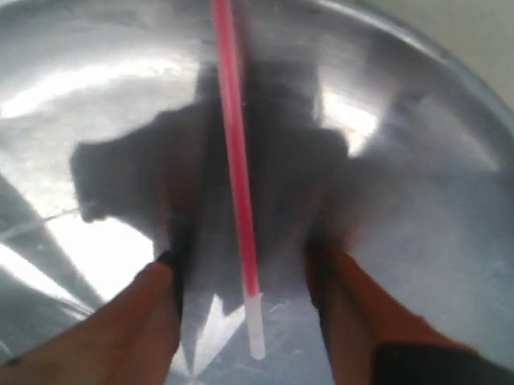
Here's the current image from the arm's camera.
- You're looking through the wrist camera. How would you move to aim straight at the thin flexible stick at [234, 160], in inches?
- Left: 0.2 inches; up: 1.5 inches.
- You're looking through the wrist camera. How would you move to aim straight at the plate at [418, 160], in inches?
- Right: 1.7 inches; up: 1.5 inches.
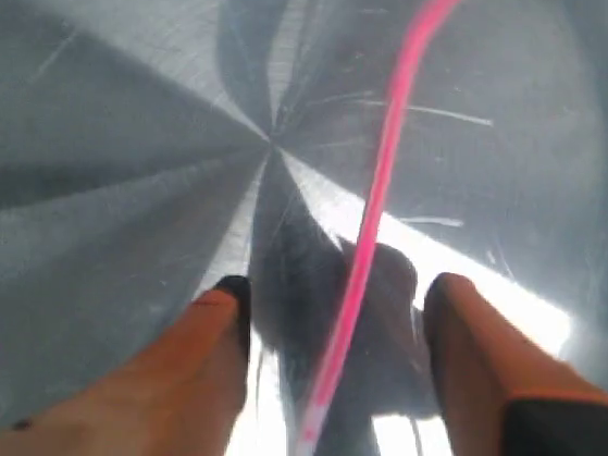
- You're looking through the wrist camera. How would you move to aim straight at the round shiny stainless-steel plate at [132, 96], in inches?
- Left: 2.4 inches; up: 1.5 inches.
- You're looking through the wrist camera. How would you move to aim straight at the thin pink-red plastic stick at [387, 150], in inches?
- Right: 0.5 inches; up: 0.8 inches.
